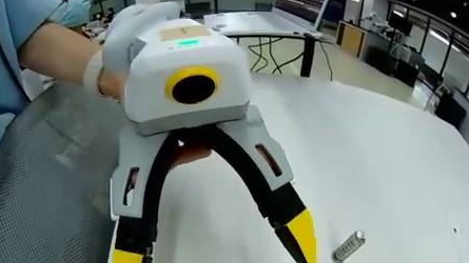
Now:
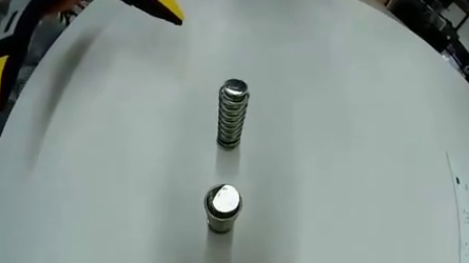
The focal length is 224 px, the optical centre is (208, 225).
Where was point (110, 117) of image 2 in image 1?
[255, 244]
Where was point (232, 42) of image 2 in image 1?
[312, 176]
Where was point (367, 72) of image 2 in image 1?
[389, 176]
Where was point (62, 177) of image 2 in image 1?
out of view
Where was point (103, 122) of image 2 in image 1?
[252, 249]
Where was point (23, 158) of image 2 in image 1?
out of view
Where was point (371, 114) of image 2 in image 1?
[397, 213]
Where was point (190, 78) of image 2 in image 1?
hidden
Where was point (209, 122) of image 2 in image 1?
[323, 247]
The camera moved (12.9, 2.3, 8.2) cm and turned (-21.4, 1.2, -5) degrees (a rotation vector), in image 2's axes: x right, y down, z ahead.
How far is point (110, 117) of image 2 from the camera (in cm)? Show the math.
Match in image 1: (255, 244)
Lens distortion: too large to triangulate
Estimated depth ≈ 15.4 cm
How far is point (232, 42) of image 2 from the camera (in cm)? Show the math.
Match in image 1: (312, 176)
Lens distortion: too large to triangulate
Estimated depth ≈ 16.6 cm
